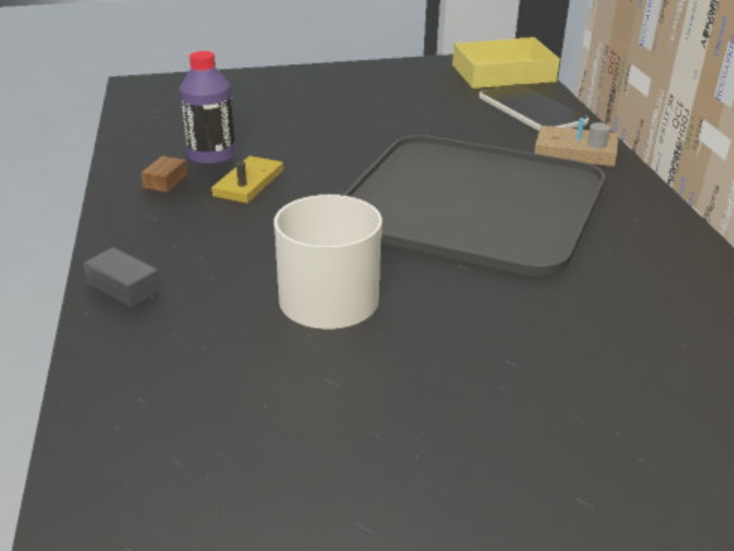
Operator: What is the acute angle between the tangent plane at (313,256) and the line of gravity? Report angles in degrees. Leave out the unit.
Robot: 0
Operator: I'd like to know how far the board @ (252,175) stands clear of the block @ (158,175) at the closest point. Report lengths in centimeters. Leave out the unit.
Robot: 5
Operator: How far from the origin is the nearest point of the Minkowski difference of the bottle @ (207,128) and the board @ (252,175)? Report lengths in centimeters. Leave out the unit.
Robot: 3
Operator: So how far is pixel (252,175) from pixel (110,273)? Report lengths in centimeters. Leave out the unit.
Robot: 26
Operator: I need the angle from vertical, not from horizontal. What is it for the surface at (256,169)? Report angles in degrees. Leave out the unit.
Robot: 90
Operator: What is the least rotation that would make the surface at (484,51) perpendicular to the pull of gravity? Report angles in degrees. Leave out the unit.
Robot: 90
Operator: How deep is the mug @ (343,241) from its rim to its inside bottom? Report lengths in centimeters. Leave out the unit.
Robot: 8
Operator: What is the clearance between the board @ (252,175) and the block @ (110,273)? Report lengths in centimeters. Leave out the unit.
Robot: 17
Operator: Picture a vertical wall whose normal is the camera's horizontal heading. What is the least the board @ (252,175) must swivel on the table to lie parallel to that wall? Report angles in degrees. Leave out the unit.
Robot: 68
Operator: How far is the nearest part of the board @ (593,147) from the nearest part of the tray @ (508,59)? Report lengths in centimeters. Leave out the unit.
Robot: 19
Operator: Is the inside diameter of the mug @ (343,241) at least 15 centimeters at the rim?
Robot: no
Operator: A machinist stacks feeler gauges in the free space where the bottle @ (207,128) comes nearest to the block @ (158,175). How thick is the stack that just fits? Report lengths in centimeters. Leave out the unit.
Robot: 4
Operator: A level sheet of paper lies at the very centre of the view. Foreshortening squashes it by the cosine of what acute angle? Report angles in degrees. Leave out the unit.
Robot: 57
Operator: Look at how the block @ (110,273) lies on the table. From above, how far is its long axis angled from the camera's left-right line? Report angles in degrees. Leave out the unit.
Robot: 37
